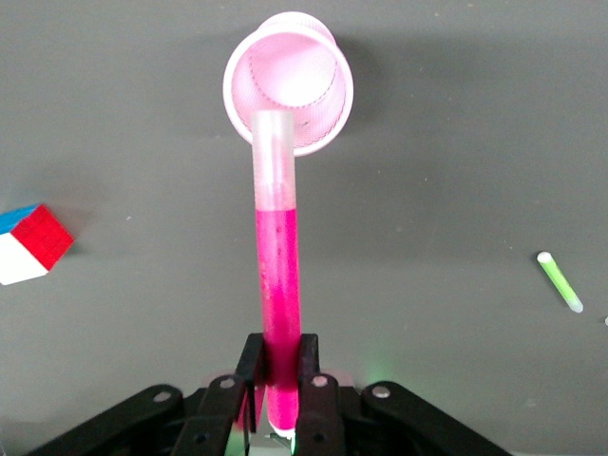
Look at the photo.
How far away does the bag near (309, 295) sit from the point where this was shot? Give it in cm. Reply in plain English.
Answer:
No bag in view, so I can't say.
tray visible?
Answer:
nope
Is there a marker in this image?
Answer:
yep
